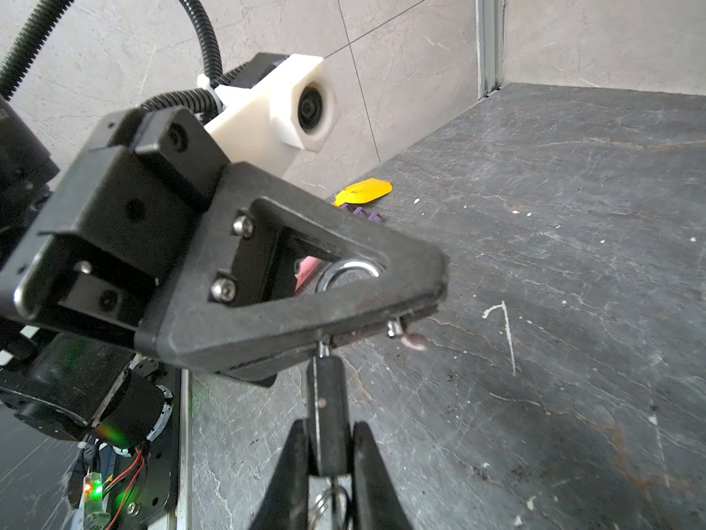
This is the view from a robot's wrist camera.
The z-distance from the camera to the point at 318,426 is 78 mm.
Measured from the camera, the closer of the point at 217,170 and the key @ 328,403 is the key @ 328,403.
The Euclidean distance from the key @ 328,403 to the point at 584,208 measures 371 mm.
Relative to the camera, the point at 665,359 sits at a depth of 225 mm.
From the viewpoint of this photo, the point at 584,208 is 337 mm away.
